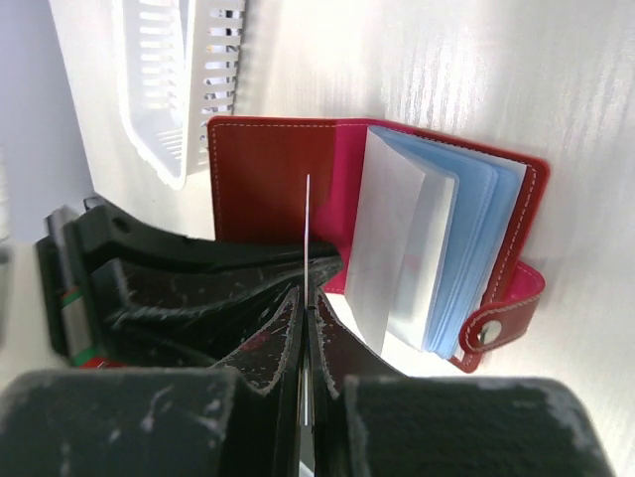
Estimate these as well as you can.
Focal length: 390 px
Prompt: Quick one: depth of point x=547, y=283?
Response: 0.151 metres.

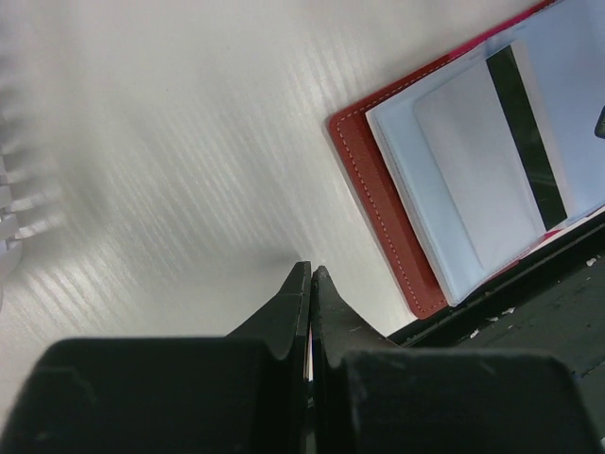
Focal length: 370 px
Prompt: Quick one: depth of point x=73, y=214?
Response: 0.130 metres.

